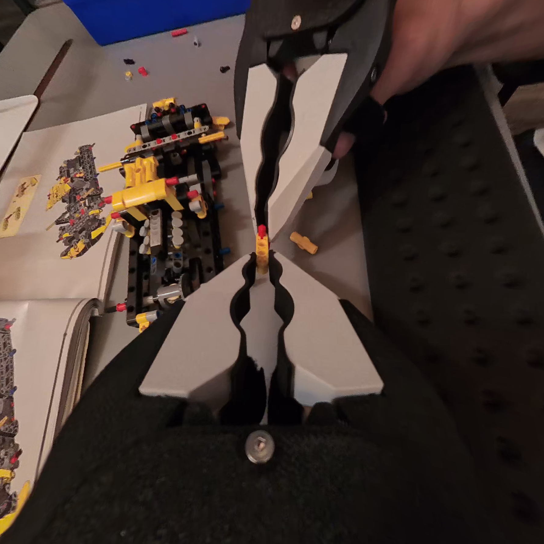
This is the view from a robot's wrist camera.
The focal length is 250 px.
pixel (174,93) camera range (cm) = 31.7
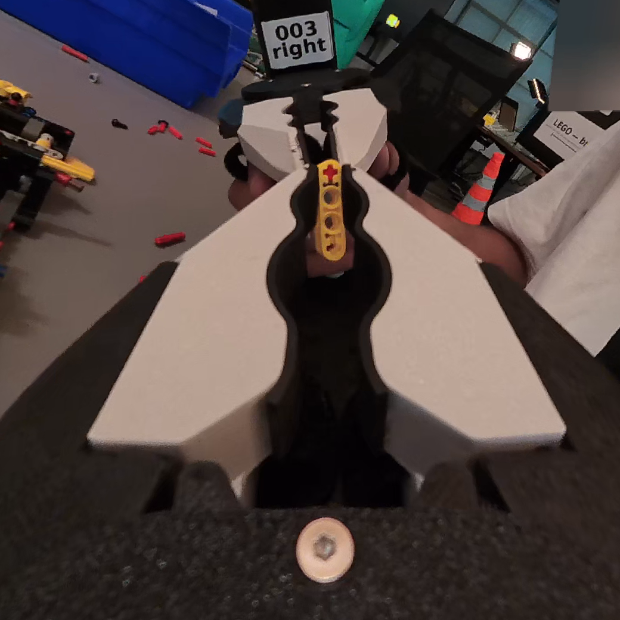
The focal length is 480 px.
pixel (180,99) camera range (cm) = 48.4
